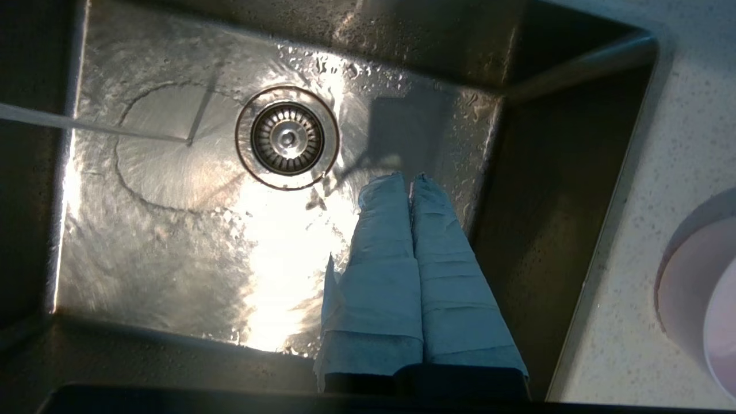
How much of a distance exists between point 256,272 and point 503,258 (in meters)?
0.26

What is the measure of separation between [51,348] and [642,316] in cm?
53.3

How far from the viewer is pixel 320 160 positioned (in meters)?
0.40

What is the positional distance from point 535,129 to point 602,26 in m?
0.11

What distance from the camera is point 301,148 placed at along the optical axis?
39.7 centimetres

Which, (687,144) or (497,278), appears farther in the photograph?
(497,278)

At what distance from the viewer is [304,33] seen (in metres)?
0.36

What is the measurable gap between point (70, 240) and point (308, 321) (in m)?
0.27

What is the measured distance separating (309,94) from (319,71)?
0.03 metres

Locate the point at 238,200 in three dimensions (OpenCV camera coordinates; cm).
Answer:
(-14.3, -0.9, 40.0)

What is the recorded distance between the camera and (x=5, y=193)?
1.093 feet

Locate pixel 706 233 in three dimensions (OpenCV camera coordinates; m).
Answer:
(0.210, 0.015, 0.228)

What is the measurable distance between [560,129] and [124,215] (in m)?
0.44

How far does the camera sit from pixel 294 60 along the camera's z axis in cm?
38.3

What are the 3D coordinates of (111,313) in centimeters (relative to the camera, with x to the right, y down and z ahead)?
(-29.2, 11.7, 41.1)

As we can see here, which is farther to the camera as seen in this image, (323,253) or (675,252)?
(323,253)

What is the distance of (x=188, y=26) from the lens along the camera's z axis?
14.61 inches

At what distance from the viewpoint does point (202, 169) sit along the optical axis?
1.281ft

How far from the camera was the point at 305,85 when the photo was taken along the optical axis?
387mm

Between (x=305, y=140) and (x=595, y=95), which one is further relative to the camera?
(x=305, y=140)

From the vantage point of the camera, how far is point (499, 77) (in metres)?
0.36
